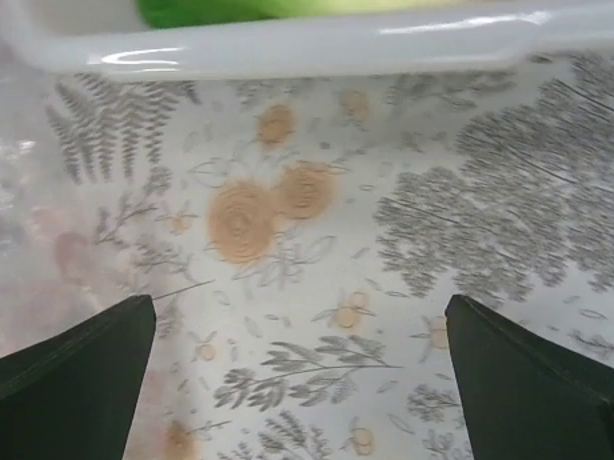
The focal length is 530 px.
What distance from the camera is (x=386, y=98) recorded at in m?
0.25

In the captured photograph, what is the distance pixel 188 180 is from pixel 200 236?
3.3cm

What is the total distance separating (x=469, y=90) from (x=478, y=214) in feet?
0.18

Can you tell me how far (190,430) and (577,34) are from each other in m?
0.28

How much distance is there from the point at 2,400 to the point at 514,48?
0.426 ft

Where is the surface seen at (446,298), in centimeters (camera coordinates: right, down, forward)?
(6.4, 3.1, 24.0)

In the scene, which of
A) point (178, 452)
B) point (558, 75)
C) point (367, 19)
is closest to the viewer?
point (367, 19)

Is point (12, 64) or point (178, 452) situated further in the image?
point (12, 64)

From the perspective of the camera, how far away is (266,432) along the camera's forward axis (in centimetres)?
28.2

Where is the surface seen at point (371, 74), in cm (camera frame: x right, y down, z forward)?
(1.8, -4.4, 14.9)

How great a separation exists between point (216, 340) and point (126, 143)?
0.13 meters

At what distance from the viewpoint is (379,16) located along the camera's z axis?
14.2 cm

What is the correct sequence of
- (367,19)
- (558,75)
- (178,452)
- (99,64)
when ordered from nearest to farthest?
(367,19)
(99,64)
(558,75)
(178,452)

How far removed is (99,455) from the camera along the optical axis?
0.11 metres

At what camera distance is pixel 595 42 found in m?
0.12

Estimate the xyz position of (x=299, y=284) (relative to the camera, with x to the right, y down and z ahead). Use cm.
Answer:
(-0.4, 2.8, 27.1)

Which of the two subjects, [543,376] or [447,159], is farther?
[447,159]

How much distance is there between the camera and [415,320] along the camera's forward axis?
24.6 cm

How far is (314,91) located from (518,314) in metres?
0.14

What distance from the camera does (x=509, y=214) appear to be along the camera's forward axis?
22.7 cm

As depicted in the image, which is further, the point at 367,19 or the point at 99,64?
the point at 99,64

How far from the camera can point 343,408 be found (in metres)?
0.26

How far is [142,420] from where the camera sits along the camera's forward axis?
31.9 centimetres
